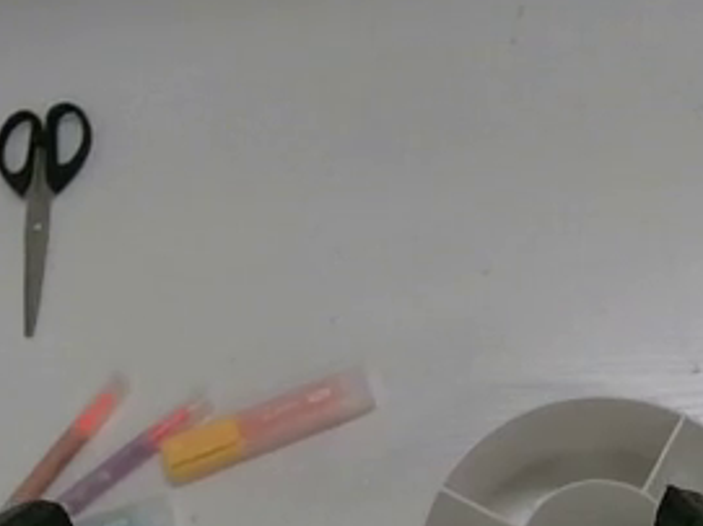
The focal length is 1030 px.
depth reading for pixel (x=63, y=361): 59.2 cm
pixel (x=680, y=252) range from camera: 53.8 cm
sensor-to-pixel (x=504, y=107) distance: 60.5 cm
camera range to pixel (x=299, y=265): 58.6 cm
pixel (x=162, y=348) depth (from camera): 58.1 cm
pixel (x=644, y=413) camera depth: 40.6 cm
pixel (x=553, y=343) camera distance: 52.9 cm
